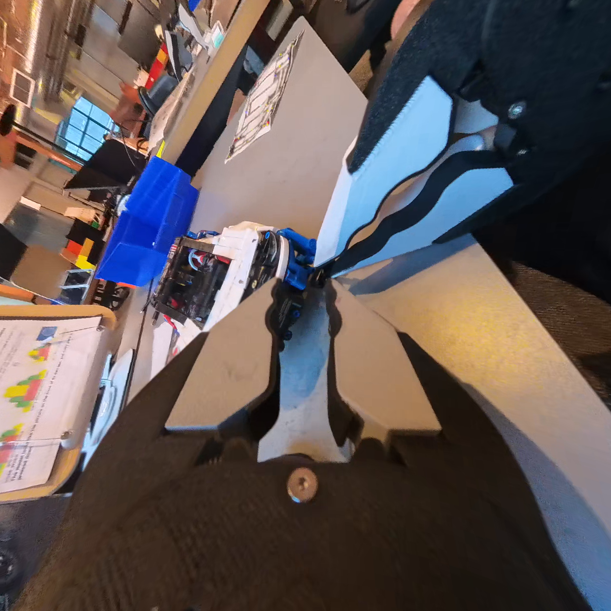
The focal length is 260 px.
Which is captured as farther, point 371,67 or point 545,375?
point 371,67

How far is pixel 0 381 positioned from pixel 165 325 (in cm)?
26.6

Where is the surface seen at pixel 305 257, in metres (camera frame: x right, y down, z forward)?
(0.000, -0.034, 0.179)

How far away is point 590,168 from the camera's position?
7.16 inches

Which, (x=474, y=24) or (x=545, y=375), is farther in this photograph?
(x=545, y=375)

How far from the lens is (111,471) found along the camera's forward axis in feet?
0.18

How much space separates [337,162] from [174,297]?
202 mm

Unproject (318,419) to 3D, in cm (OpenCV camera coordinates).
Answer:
(0.9, 7.6, 17.2)

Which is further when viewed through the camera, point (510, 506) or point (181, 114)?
point (181, 114)

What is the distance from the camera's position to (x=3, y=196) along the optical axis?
15.744 feet

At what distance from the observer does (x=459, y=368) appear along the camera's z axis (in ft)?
0.41

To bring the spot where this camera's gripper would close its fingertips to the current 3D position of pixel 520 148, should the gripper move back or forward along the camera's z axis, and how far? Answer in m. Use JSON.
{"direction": "back", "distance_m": 0.046}

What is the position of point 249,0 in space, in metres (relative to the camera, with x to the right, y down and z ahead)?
(-0.097, -0.528, 0.444)

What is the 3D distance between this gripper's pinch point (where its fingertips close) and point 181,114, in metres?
0.66

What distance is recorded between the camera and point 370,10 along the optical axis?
28.30 inches

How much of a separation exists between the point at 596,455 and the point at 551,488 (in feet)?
0.06

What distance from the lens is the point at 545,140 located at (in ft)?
0.33

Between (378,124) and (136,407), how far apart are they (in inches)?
4.98

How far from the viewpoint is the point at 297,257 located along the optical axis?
7.17 inches

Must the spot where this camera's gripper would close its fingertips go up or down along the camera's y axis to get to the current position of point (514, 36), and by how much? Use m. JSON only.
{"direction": "up", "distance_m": 0.067}

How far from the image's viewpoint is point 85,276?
1.80m

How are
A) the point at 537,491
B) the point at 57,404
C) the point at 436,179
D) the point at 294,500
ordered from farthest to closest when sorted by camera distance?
1. the point at 57,404
2. the point at 436,179
3. the point at 537,491
4. the point at 294,500

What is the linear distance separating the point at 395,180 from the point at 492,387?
0.10 m

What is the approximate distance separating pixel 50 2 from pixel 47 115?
1678mm

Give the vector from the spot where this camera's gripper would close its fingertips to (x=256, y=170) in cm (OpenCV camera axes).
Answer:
(-7.3, -18.7, 23.1)

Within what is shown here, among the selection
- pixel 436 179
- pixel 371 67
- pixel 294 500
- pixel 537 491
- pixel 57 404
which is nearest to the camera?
pixel 294 500

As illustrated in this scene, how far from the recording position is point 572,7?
0.241 feet
